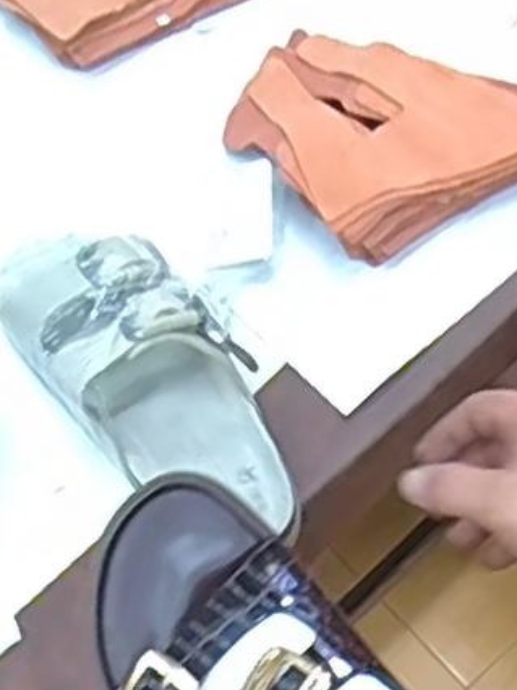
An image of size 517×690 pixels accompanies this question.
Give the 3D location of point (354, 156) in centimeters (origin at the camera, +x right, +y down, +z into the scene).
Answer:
(5.6, -10.5, 58.1)

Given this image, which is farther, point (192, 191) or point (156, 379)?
point (192, 191)

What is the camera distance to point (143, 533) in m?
0.409

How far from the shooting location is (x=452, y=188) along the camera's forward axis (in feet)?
1.900

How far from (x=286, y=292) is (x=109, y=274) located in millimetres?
104

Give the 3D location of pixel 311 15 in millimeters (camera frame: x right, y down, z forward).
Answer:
(41, -234, 757)

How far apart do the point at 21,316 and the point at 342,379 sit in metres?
0.188

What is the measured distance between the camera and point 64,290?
57.2 cm

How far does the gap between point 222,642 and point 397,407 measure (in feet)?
0.740

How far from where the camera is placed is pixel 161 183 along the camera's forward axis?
65.3 cm

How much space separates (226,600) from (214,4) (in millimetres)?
457

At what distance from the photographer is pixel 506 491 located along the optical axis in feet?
1.288

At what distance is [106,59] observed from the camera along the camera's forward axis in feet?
2.278

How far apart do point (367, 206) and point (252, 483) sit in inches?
6.72

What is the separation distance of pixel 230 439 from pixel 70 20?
12.17 inches

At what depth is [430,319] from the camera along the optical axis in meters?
0.582

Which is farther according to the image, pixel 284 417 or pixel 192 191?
pixel 192 191

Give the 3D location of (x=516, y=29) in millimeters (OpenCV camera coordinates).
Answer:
(176, -209, 697)

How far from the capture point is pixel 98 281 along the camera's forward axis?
0.565m

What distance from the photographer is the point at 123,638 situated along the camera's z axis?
0.399 meters
